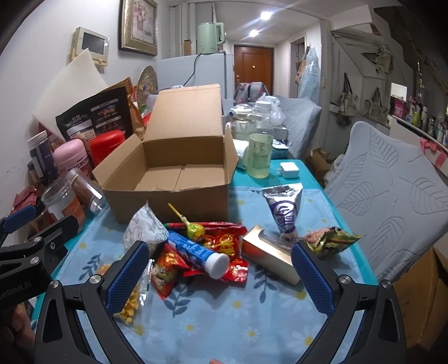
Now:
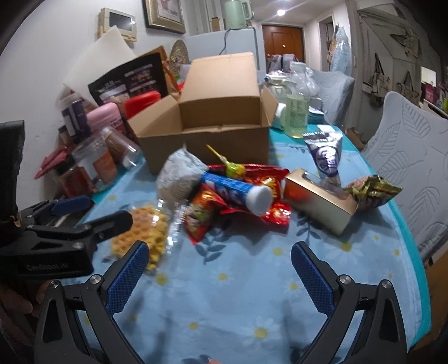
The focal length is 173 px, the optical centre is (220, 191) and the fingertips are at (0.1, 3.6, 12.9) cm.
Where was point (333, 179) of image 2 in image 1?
[290, 234]
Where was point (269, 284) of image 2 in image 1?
[230, 332]
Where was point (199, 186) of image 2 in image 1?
[162, 246]
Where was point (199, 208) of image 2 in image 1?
[164, 270]
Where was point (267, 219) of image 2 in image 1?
[226, 277]
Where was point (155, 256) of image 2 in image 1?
[130, 311]
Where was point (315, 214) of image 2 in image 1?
[271, 267]
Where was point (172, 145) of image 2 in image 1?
[135, 199]
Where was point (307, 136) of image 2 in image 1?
[267, 189]
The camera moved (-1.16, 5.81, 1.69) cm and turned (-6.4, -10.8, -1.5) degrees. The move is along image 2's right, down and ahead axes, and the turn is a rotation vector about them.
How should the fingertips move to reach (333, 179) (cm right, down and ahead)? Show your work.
Same point in image 1: (290, 234)
Lens distortion: too large to triangulate
Depth ≈ 20.0 cm
Right of the camera ≈ 15.6 cm
Down from the camera ≈ -1.6 cm
Offset = (right, down, depth) − fingertips = (15.6, -1.6, 20.0) − (0.1, 3.6, 12.9) = (15.5, -5.2, 7.1) cm
Between the fingers? no
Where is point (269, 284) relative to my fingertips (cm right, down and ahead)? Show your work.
Same point in image 1: (230, 332)
Lens distortion: too large to triangulate
Depth ≈ 15.2 cm
Right of the camera ≈ 5.0 cm
Down from the camera ≈ 9.5 cm
Offset = (right, down, depth) − fingertips = (5.0, 9.5, 15.2) − (0.1, 3.6, 12.9) = (4.9, 5.9, 2.3) cm
Between the fingers? no
